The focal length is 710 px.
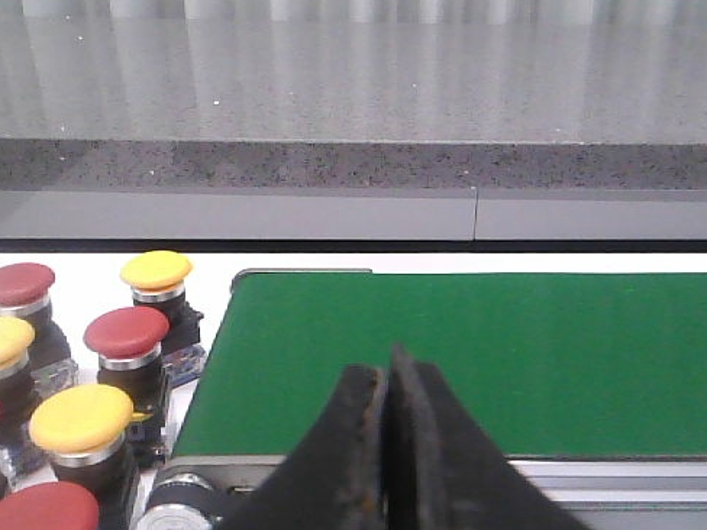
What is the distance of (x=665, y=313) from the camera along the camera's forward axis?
360 millimetres

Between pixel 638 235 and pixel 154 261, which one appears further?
pixel 638 235

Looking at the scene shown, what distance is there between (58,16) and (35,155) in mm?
627

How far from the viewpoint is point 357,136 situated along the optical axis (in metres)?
0.551

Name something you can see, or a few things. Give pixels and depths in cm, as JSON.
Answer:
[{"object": "green conveyor belt", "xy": [545, 358], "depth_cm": 32.8}]

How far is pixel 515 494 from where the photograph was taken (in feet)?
0.254

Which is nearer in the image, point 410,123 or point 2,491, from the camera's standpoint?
point 2,491

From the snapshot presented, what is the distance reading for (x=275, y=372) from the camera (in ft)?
1.057

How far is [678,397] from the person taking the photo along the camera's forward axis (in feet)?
0.986

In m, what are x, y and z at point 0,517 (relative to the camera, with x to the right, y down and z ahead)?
(-0.116, 0.083, 0.244)

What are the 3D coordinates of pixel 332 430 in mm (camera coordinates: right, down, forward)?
(-3, 22, 96)

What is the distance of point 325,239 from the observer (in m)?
0.592

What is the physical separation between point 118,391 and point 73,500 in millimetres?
60

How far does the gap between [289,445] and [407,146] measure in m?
0.314

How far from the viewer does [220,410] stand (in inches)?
11.74

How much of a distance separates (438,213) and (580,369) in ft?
0.898

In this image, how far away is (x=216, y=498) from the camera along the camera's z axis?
0.260 metres
